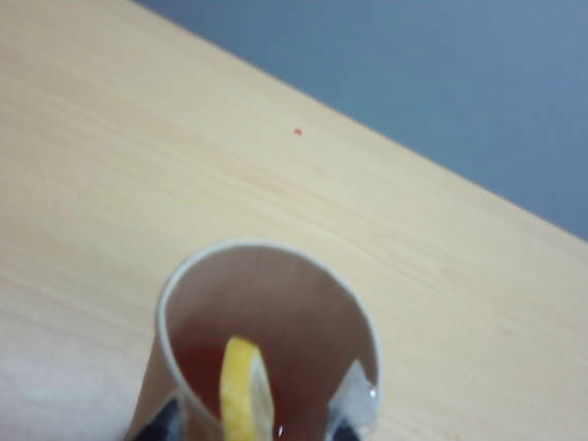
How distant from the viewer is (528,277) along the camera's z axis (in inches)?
17.73

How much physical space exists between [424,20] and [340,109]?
119 millimetres

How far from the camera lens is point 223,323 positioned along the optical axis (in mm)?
187

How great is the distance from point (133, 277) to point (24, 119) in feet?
0.432

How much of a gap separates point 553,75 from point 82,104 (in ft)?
1.403

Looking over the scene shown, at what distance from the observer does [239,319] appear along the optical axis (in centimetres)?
18.7

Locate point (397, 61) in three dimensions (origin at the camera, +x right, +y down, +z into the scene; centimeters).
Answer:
(10.3, -15.9, 47.8)

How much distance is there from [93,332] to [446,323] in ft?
0.785

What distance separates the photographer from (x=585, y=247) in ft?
1.876

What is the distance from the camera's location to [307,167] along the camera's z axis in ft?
1.340

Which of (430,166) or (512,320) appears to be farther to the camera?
(430,166)

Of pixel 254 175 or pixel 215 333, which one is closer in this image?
pixel 215 333

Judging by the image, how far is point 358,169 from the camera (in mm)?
450

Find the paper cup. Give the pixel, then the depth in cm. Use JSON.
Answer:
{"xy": [270, 334], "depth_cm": 19.1}

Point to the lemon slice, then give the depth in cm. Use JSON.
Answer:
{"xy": [246, 406], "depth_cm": 9.7}

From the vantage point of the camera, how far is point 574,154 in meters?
0.514

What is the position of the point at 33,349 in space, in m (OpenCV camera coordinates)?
(-0.110, 0.055, 0.201)

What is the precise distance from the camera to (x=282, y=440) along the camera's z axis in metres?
0.173

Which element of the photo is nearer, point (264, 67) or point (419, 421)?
point (419, 421)
